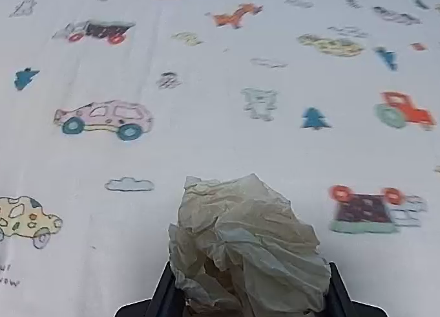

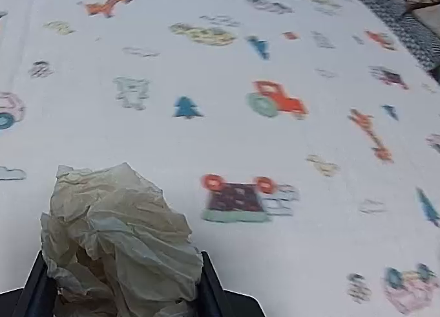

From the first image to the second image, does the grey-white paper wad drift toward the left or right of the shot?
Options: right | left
left
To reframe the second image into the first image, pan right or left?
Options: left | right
left
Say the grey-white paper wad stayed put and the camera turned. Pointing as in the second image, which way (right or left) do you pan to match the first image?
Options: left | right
left
